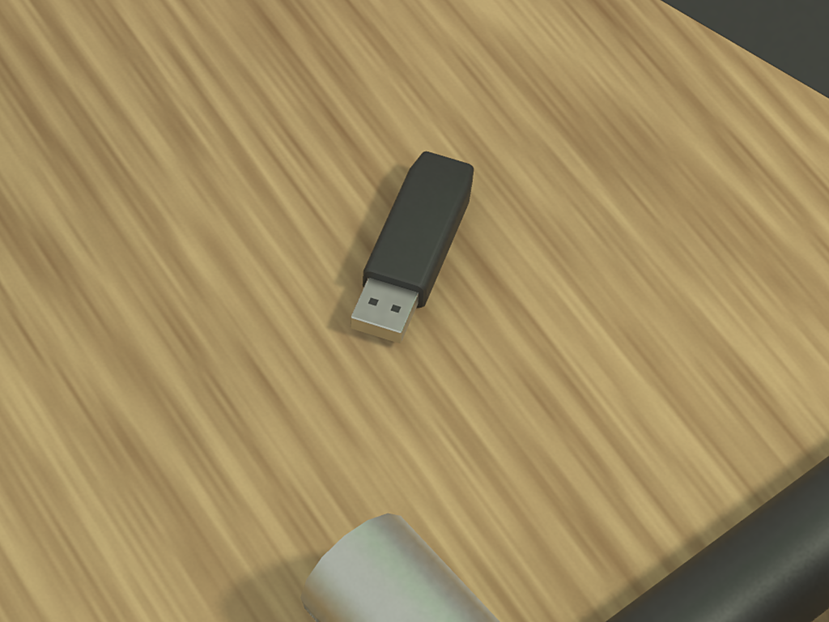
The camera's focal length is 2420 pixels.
spatial distance the plug seen at (413,245) to point (372,550) - 92 millimetres
measured depth of the plug seen at (413,245) - 544 millimetres
dist point (410,243) to point (711,544) - 103 millimetres
camera range to point (510,561) - 508 millimetres
point (510,561) / point (484,98) distance - 128 millimetres
point (124,51) to point (709,614) dist - 210 millimetres
